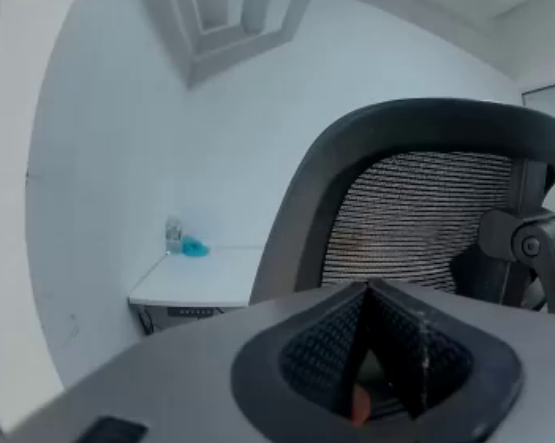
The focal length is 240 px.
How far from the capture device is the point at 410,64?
1.280 meters

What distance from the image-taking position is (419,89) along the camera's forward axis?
1.320 meters

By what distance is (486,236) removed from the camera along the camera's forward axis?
0.124 m

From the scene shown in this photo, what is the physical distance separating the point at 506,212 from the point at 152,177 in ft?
3.590

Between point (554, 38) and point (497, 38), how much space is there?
26.55 inches

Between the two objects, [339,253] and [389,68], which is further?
[389,68]

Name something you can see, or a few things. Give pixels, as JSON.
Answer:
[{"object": "white desk", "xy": [200, 285]}, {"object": "mesh backrest", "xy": [429, 211]}]

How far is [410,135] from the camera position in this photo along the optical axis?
0.099m

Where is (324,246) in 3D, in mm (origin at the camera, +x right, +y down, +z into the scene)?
(29, 16, 151)

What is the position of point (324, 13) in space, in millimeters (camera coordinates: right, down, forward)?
(215, -1322, 1146)

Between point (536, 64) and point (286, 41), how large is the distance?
2580 millimetres

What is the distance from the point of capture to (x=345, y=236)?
0.486ft

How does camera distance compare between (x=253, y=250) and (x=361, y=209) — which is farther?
(x=253, y=250)

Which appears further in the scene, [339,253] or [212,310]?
[212,310]

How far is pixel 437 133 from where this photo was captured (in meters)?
0.094

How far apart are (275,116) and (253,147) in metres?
0.209

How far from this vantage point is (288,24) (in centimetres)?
101.2

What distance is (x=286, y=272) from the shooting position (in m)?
0.161
